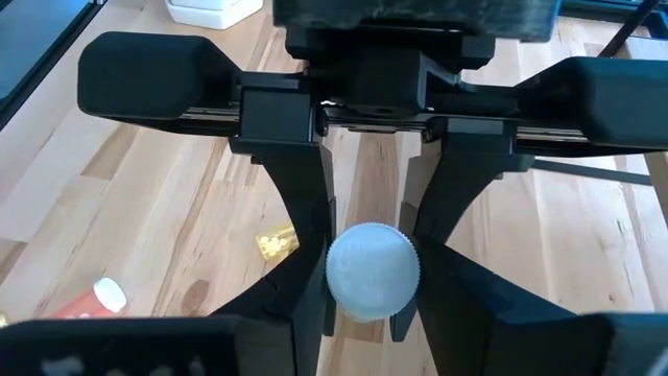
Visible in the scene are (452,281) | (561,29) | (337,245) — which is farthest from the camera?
(561,29)

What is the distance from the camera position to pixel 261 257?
286mm

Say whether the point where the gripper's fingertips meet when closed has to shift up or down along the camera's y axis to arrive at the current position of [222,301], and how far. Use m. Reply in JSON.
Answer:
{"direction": "down", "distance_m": 0.072}

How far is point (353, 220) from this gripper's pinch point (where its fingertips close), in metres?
0.20

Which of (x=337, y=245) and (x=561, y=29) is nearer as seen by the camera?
(x=337, y=245)

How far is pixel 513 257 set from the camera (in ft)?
0.96

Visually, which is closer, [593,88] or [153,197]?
[593,88]

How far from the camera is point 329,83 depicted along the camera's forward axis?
103 mm

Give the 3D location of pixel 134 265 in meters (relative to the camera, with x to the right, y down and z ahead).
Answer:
(-0.172, 0.065, 0.278)

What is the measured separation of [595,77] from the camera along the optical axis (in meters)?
0.10

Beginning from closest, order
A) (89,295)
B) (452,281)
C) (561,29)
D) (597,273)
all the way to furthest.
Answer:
(452,281) < (89,295) < (597,273) < (561,29)

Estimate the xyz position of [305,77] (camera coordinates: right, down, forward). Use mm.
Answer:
(-11, -33, 103)

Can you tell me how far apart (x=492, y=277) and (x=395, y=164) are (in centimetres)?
26.6

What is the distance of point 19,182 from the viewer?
1.015 feet

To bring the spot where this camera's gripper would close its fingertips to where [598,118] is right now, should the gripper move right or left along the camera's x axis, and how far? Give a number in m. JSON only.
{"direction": "right", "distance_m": 0.063}

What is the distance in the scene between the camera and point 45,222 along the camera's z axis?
0.29m

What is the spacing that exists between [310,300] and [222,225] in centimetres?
24.5

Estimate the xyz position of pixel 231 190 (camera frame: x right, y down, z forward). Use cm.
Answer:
(-10.3, 0.3, 31.5)

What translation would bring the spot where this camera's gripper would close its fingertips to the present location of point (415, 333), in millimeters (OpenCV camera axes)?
(47, 95, 153)

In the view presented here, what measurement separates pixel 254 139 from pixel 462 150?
68 millimetres

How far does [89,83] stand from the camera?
3.60 inches

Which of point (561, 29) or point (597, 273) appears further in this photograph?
point (561, 29)

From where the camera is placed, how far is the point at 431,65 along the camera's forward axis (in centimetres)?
10.2

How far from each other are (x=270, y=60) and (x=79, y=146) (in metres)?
0.22

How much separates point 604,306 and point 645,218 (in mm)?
105

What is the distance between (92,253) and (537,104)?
334 millimetres

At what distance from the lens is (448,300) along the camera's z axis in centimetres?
7.6
